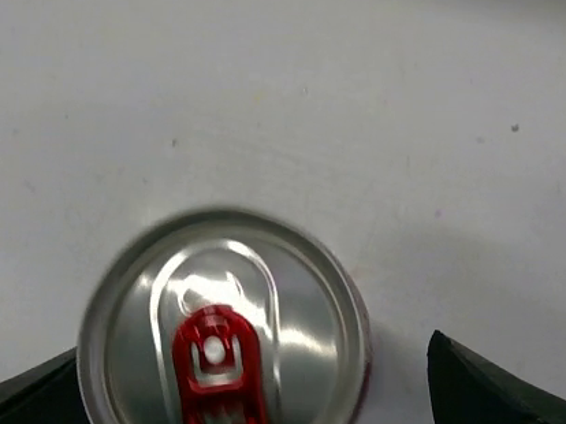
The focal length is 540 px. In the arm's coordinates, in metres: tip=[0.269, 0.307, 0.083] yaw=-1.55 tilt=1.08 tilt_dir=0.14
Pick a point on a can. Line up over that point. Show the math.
Can: pixel (224, 334)
Spot straight below the gripper: (273, 350)
Offset right in the picture ≈ 0.009 m, ignoring height (the point only appears left of the landing spot because of the viewpoint)
Offset up in the picture ≈ -0.002 m
Picture right, in the arm's axes = (cos(yaw), sin(yaw)) = (cos(-1.55), sin(-1.55)) = (0.021, -1.000)
Picture up, in the arm's axes = (-sin(yaw), cos(yaw)) = (1.000, 0.021)
Move = offset right × picture right + offset up × picture up = 0.009 × (0.021, -1.000) + (-0.002) × (1.000, 0.021) = (-0.002, -0.009) m
Target = tip + move = (0.269, 0.307) + (-0.002, -0.009) = (0.267, 0.298) m
Length of the move = √((-0.002)² + (-0.009)²) = 0.009 m
Already lined up (within 0.02 m)? 0.009 < 0.02, so yes
